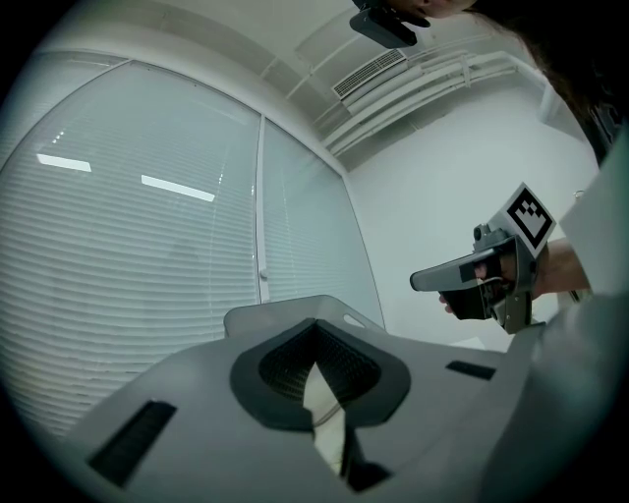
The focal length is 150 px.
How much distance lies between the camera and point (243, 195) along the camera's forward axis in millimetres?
581

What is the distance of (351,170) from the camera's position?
69.70 inches

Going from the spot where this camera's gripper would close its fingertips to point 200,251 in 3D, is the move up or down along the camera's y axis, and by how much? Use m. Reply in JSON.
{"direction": "up", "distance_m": 0.046}

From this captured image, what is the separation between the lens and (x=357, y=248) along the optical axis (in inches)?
48.34

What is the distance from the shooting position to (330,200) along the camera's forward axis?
1.169m

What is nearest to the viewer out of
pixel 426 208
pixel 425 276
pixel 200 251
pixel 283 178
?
pixel 425 276

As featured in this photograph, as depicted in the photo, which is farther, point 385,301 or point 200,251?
point 385,301

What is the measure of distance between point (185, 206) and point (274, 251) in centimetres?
37.3

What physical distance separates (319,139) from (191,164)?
165.0 cm

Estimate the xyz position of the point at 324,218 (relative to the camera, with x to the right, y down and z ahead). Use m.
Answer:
(0.067, -0.213, 1.000)

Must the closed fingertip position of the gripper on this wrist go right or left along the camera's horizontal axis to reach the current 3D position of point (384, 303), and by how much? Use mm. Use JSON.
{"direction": "right", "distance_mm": 589}

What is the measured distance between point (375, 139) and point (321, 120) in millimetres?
827

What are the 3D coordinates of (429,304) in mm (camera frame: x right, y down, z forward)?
(892, 425, 946)

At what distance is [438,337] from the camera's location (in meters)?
0.838

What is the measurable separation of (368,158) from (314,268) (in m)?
1.680

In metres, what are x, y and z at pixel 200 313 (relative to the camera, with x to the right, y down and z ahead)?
(-0.323, 0.183, 0.340)

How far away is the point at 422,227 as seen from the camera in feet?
3.642

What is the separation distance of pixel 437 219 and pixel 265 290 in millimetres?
1385

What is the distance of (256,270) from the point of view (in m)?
0.522

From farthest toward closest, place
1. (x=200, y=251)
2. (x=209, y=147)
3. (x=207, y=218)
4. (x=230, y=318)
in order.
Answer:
(x=209, y=147)
(x=207, y=218)
(x=200, y=251)
(x=230, y=318)

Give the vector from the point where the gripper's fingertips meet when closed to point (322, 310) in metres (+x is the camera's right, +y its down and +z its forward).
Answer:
(0.018, 0.153, 0.366)

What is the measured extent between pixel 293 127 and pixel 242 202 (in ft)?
3.745

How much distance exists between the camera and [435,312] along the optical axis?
90.2cm

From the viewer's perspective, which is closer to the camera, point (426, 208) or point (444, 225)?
point (444, 225)

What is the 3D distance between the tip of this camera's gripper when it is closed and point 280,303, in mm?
293

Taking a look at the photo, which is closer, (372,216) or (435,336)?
(435,336)

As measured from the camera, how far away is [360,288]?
1.033 meters
